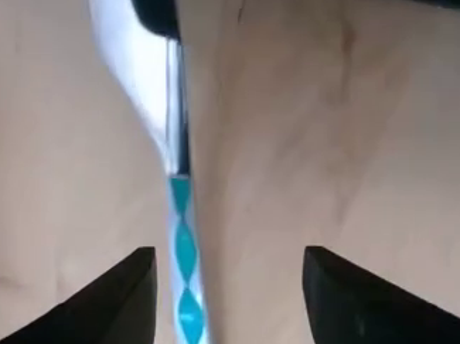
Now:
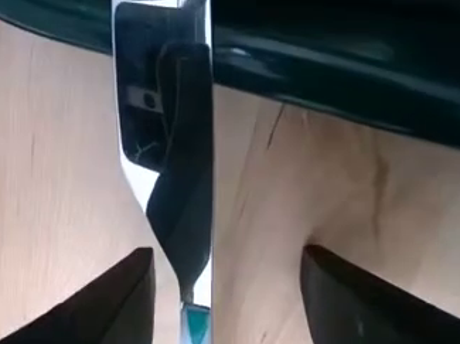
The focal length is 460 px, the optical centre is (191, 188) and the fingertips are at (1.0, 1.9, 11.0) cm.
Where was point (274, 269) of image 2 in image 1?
[252, 145]
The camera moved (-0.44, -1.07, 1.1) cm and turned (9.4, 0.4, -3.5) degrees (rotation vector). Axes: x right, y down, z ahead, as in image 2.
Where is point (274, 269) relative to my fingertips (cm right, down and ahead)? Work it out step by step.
Match in image 1: (252, 145)
Lens distortion: small
Corrected for the turn = (252, 145) rotated by (-9.4, -0.4, 3.5) degrees = (249, 224)
Parallax in y = 224 - 269 = -45 px
Pixels from centre = 224 - 188 = 36 px
Depth = (focal length * move down - pixels from centre * move ahead) / parallax = (460 * (-1.07) - 36 * 1.1) / (-45) = (-492.2 - 39.6) / (-45) = -531.8 / (-45) = 11.8 cm
Right of the camera = (x - centre x) * depth / focal length = (274 - 191) * 11.8 / 460 = 2.1 cm
Down from the camera = (y - centre y) * depth / focal length = (269 - 188) * 11.8 / 460 = 2.1 cm
Offset = (right, down, depth) - fingertips = (2.1, 2.1, 11.8) - (1.0, 1.9, 11.0) = (1.1, 0.2, 0.8) cm
Is that point where the fingertips would close? maybe
